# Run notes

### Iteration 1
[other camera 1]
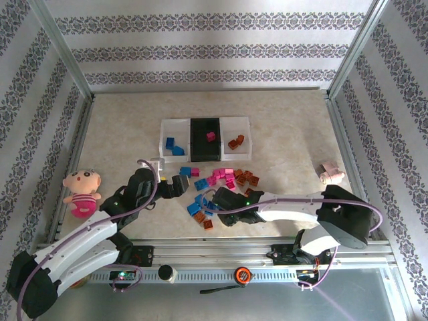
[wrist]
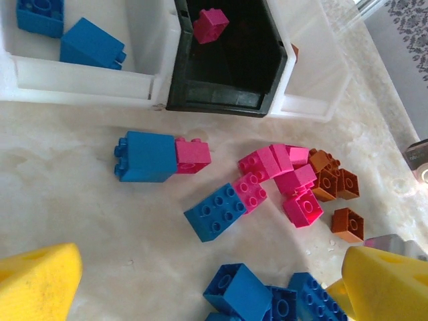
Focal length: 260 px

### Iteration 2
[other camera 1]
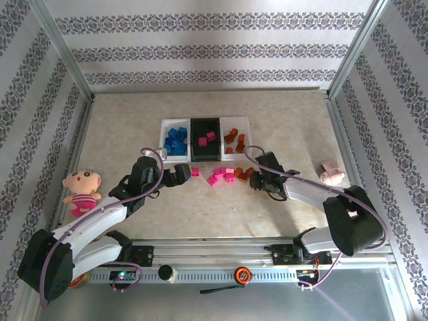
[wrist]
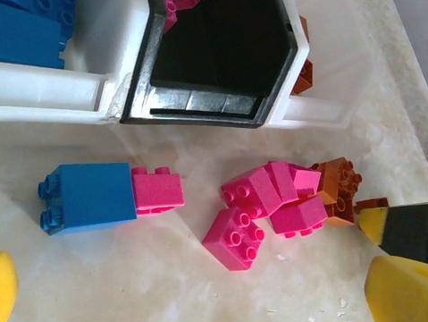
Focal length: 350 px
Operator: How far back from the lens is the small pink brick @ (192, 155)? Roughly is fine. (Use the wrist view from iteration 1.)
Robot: approx. 9 inches
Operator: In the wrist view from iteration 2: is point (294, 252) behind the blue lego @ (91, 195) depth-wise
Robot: yes
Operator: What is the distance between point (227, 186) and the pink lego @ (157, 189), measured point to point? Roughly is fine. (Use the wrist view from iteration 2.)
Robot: approx. 3 inches
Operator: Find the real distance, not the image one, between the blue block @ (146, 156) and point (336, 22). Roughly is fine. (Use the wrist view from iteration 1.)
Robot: approx. 23 inches
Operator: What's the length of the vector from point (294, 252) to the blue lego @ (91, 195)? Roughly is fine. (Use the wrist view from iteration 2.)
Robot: approx. 7 inches
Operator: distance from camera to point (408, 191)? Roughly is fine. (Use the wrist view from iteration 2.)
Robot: approx. 18 inches
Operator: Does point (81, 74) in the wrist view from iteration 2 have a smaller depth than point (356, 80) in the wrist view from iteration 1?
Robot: yes
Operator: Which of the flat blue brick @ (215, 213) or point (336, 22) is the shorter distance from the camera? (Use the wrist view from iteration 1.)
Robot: the flat blue brick @ (215, 213)
